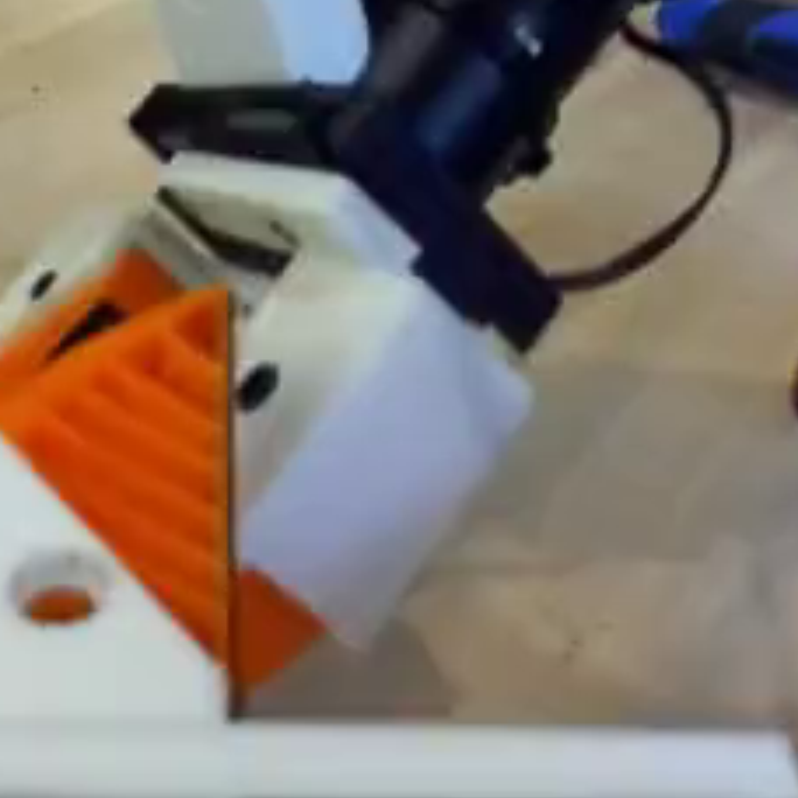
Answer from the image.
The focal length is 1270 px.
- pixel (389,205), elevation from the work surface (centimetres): 17
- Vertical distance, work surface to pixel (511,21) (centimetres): 18
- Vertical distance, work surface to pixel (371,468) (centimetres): 13
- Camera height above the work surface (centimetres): 29
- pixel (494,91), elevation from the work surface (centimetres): 17
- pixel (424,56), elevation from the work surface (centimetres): 17
